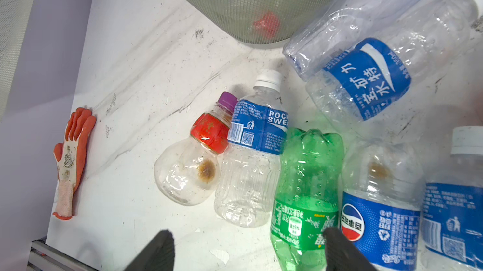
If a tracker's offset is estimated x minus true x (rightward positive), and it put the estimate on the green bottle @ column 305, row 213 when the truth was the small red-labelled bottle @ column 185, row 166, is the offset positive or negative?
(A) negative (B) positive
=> (B) positive
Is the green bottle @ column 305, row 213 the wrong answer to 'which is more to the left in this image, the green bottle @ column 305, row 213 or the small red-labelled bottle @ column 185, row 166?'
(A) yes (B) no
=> (A) yes
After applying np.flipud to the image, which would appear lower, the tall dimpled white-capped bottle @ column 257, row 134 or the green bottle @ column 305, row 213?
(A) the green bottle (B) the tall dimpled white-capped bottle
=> (B) the tall dimpled white-capped bottle
